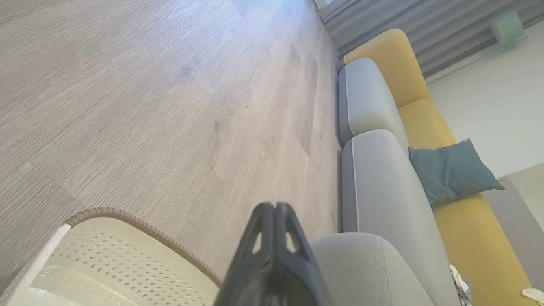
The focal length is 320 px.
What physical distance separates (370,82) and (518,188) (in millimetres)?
1361

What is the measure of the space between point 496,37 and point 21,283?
170.74 inches

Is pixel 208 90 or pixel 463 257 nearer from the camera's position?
pixel 208 90

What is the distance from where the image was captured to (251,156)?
1.041 metres

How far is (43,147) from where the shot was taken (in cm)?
50.6

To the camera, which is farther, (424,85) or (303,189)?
(424,85)

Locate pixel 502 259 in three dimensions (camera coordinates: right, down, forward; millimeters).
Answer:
(1093, 506, 1424)

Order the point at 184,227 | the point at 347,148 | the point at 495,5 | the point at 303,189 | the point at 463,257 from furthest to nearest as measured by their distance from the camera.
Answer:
the point at 495,5 → the point at 347,148 → the point at 463,257 → the point at 303,189 → the point at 184,227

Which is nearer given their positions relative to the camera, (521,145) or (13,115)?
(13,115)

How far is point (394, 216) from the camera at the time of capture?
1261 millimetres

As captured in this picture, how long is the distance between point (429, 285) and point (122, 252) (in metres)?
0.967

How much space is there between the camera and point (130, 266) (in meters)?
0.462

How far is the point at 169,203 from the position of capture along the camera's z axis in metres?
0.670

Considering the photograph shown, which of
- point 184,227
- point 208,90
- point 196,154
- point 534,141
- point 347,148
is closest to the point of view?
point 184,227

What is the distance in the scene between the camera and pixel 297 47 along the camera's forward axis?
2117mm

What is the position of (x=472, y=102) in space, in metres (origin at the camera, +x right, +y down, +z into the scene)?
(1.912, -0.483, 2.986)

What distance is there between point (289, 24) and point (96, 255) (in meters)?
2.058

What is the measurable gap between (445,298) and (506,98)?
2.523 m

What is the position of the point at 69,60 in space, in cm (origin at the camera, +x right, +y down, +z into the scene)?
(-38.2, -17.5, 61.3)

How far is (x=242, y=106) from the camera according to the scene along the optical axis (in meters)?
1.123

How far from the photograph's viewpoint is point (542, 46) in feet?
10.128

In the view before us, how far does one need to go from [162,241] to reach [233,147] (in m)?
0.546

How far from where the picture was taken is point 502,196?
187.6 centimetres
